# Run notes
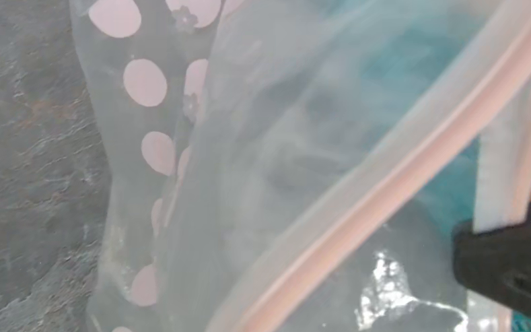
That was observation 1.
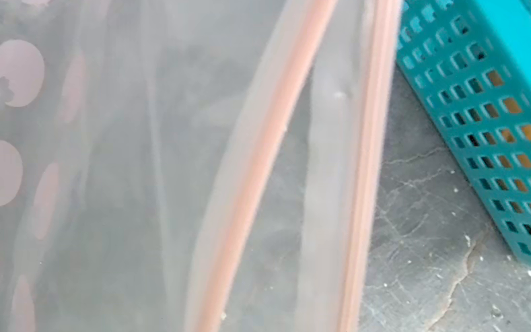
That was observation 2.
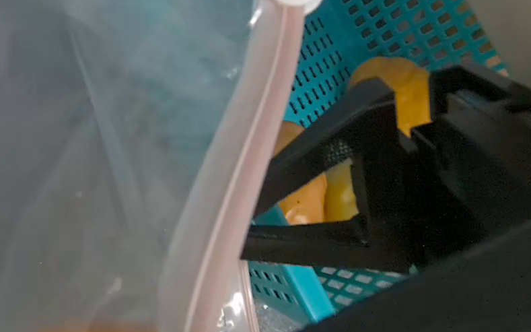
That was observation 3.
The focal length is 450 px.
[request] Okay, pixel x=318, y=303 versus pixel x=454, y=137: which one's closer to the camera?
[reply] Pixel x=454, y=137
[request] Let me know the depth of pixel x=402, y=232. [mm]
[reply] Around 173 mm
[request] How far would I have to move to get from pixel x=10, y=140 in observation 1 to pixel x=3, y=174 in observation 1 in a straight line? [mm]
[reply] Around 28 mm
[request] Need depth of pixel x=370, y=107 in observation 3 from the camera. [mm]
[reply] Around 152 mm
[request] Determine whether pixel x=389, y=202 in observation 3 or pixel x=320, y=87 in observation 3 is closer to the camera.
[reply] Pixel x=389, y=202 in observation 3
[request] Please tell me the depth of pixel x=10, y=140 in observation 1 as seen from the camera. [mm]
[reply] Around 349 mm
